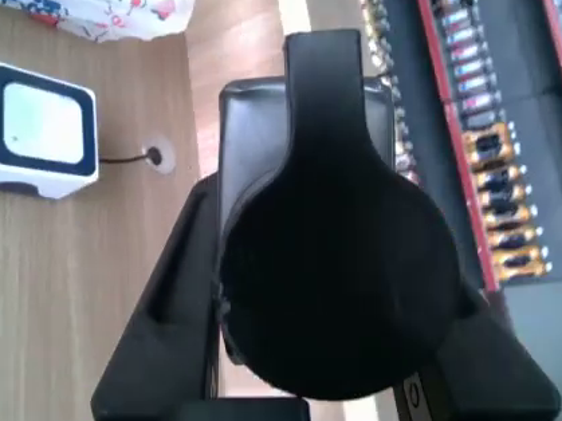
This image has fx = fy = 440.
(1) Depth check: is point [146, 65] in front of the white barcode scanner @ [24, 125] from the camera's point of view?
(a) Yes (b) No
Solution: b
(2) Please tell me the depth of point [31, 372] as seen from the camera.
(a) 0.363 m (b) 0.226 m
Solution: a
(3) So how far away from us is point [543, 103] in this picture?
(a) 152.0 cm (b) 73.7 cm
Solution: a
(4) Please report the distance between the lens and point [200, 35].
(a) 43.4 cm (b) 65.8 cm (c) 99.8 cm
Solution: b
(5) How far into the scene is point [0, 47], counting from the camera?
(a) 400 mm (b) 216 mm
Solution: a
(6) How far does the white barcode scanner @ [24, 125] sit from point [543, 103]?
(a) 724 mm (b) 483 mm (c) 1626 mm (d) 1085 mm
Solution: c
